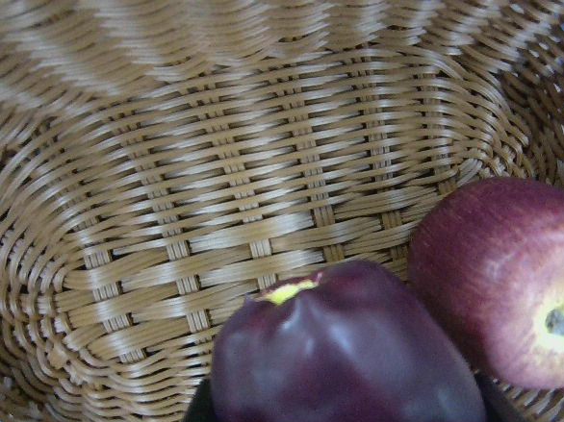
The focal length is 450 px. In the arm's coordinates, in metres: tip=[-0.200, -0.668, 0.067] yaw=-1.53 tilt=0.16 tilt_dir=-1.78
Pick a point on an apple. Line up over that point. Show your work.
Apple: pixel (512, 259)
Going straight down, the gripper lands at: (317, 335)
Error right in the image ≈ 0.056 m
Error up in the image ≈ 0.049 m
Image right, in the arm's axes = (cos(yaw), sin(yaw)) = (cos(-1.53), sin(-1.53)) = (0.041, -0.999)
Image up, in the arm's axes = (-sin(yaw), cos(yaw)) = (0.999, 0.041)
Move = error right · image right + error up · image up = 0.056 · (0.041, -0.999) + 0.049 · (0.999, 0.041) = (0.051, -0.054) m
Goal = tip + move = (-0.200, -0.668) + (0.051, -0.054) = (-0.149, -0.722) m
Length of the move = √(0.051² + (-0.054)²) = 0.074 m
Lined up to begin with (within 0.02 m)? 0.074 ≥ 0.02, so no
